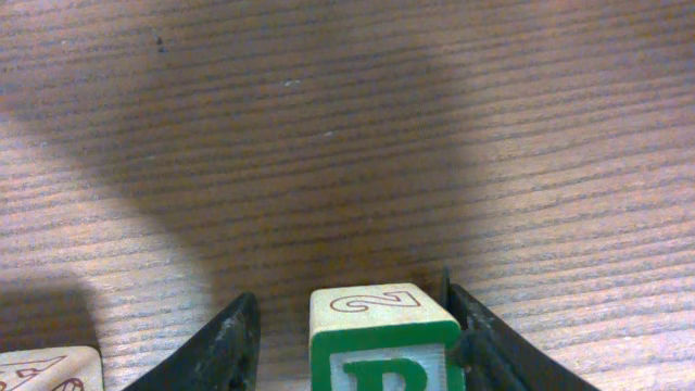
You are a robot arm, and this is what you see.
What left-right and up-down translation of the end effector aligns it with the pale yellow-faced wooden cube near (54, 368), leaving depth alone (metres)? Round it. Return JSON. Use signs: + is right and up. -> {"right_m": -0.07, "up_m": 0.00}
